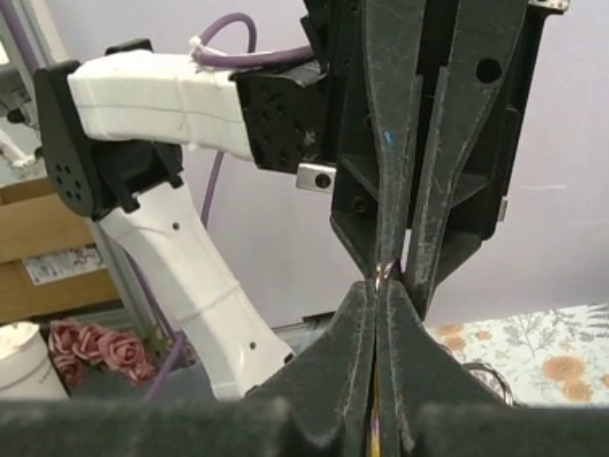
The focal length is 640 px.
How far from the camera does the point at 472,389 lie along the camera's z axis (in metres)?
0.081

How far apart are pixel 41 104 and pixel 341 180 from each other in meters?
0.351

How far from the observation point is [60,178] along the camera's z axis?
534 mm

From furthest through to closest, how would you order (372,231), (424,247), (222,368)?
(222,368)
(372,231)
(424,247)

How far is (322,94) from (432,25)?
4.69 inches

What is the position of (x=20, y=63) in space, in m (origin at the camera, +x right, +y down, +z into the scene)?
(-0.328, -0.192, 0.775)

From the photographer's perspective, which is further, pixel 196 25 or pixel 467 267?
pixel 467 267

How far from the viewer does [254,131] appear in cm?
37.1

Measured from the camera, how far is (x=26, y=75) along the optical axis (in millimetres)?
781

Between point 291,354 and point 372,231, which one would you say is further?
point 291,354

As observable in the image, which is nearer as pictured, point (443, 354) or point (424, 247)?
point (443, 354)

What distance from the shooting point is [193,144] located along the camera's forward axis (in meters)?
0.432

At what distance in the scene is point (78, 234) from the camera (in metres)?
1.001

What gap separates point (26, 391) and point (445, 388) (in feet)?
2.496

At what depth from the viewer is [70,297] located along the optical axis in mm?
1061

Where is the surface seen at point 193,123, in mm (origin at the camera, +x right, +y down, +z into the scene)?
(-70, -68, 418)

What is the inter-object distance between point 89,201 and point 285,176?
0.353 metres

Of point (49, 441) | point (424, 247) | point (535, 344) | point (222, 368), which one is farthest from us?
point (535, 344)

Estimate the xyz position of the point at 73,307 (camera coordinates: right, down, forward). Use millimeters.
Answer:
(-366, 126, 1068)

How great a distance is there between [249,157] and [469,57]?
21.4 cm

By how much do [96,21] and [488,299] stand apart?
611 millimetres

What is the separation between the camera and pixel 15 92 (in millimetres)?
1017

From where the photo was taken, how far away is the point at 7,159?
1.361 metres
